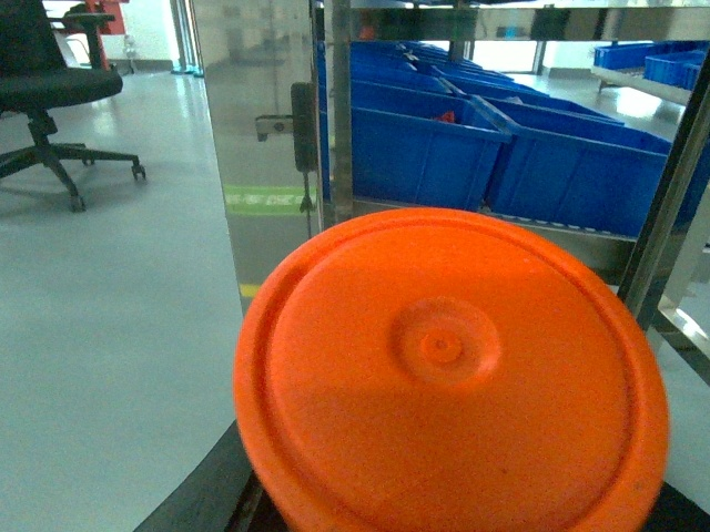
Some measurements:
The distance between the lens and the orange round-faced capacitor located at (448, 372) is 6.9cm.
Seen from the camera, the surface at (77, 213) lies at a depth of 157.6cm.
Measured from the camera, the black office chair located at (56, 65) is 177.1cm away.
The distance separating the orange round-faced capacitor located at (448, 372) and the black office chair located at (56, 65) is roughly 226.8cm.
